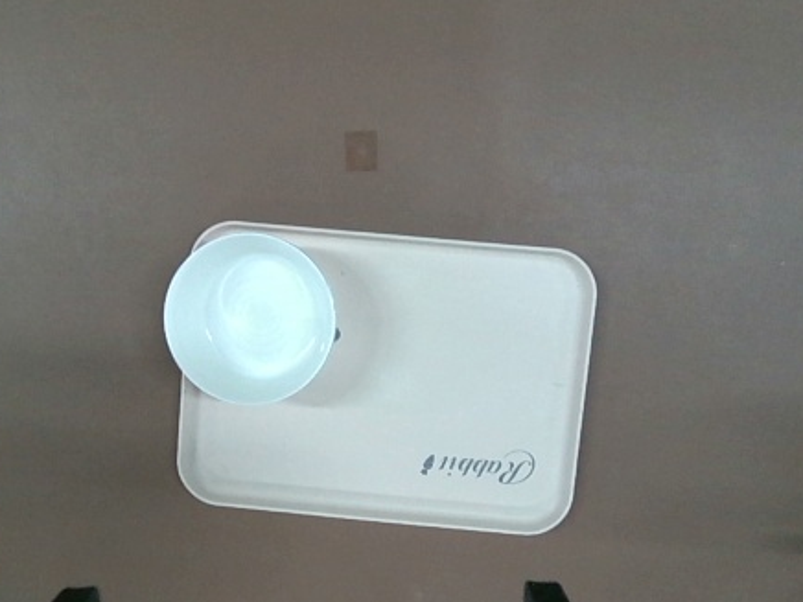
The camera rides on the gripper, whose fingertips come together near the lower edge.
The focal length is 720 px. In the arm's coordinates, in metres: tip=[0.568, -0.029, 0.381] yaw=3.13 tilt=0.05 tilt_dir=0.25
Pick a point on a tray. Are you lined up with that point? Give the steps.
Tray: pixel (439, 416)
Where the gripper would land: (373, 358)
Offset right in the image ≈ 0.050 m
Offset up in the image ≈ -0.046 m
Image right, in the arm's axes = (cos(yaw), sin(yaw)) = (cos(3.13), sin(3.13)) = (-1.000, 0.012)
Image up, in the arm's axes = (-sin(yaw), cos(yaw)) = (-0.012, -1.000)
Move = offset right × image right + offset up × image up = 0.050 × (-1.000, 0.012) + (-0.046) × (-0.012, -1.000) = (-0.049, 0.047) m
New position = tip + move = (0.568, -0.029) + (-0.049, 0.047) = (0.519, 0.018) m
Distance to move = √((-0.049)² + 0.047²) = 0.068 m
Lined up (within 0.02 m)? 0.068 ≥ 0.02, so no
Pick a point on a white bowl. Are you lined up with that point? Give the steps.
White bowl: pixel (251, 306)
Where the gripper would land: (373, 358)
Offset right in the image ≈ -0.089 m
Offset up in the image ≈ 0.042 m
Image right, in the arm's axes = (cos(yaw), sin(yaw)) = (cos(3.13), sin(3.13)) = (-1.000, 0.012)
Image up, in the arm's axes = (-sin(yaw), cos(yaw)) = (-0.012, -1.000)
Move = offset right × image right + offset up × image up = -0.089 × (-1.000, 0.012) + 0.042 × (-0.012, -1.000) = (0.088, -0.043) m
New position = tip + move = (0.568, -0.029) + (0.088, -0.043) = (0.656, -0.072) m
Distance to move = √(0.088² + (-0.043)²) = 0.098 m
Lined up (within 0.02 m)? 0.098 ≥ 0.02, so no
